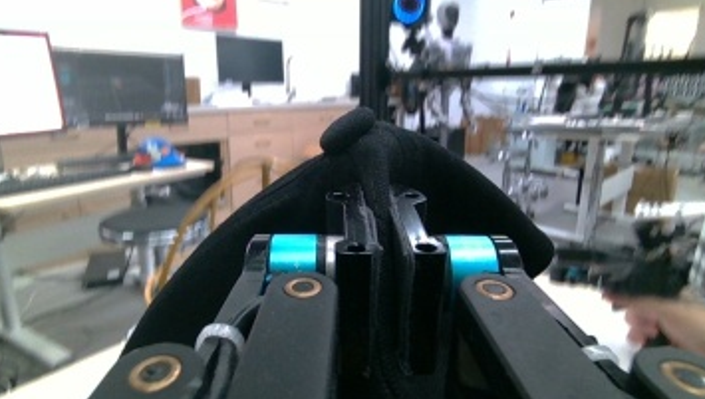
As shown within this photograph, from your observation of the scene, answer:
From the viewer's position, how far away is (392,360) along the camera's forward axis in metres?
0.089

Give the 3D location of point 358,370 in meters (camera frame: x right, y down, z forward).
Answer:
(0.001, 0.033, 0.084)

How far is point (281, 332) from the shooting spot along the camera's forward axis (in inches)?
2.38

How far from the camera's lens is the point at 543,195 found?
3.866 m

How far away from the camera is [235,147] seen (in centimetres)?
304.3

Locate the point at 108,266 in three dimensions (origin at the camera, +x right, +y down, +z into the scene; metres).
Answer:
(-1.306, 0.361, 2.225)

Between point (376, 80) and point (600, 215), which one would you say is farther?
point (600, 215)

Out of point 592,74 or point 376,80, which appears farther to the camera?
point 376,80

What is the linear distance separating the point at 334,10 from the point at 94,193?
3366 millimetres

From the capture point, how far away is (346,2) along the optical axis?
4.219 metres

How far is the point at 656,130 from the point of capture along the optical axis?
5.605ft

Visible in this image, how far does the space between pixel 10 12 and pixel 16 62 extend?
1389mm

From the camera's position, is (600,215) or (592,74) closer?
(592,74)

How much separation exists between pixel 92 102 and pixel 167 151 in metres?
0.376

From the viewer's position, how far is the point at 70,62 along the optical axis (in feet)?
5.451

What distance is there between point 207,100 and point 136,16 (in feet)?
2.364

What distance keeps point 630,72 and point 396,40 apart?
73.3 cm

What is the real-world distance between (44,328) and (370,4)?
6.006 ft

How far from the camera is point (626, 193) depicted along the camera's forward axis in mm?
3061

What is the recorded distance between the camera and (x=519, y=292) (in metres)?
0.072

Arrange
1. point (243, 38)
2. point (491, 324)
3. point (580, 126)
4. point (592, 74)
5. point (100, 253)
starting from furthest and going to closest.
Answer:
point (243, 38)
point (100, 253)
point (580, 126)
point (592, 74)
point (491, 324)

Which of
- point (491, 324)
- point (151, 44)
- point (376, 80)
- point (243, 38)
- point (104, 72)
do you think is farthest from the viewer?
point (243, 38)

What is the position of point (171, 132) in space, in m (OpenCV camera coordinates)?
(-1.160, -0.432, 2.698)
